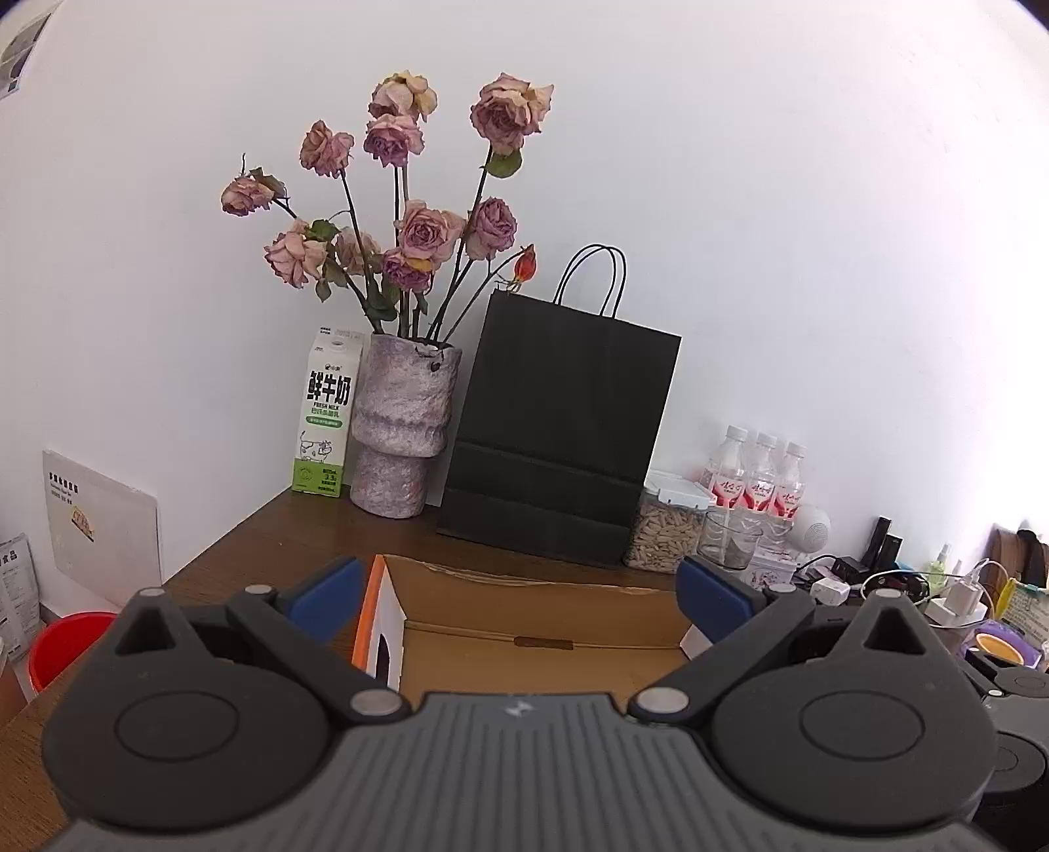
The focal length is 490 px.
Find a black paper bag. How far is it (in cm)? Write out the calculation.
Pixel: (566, 394)
Endpoints: (528, 551), (586, 313)
Span in the image = sqrt((586 - 528)^2 + (551 - 313)^2) = 245 px
Actual span: about 32.4 cm
Distance = focal length * actual span / span in the image = 490 * 32.4 / 245 = 64.8 cm
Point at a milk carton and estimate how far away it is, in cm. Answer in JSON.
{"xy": [336, 350], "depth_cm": 62.4}
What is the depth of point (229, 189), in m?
0.463
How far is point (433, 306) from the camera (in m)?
0.648
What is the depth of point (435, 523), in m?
0.674
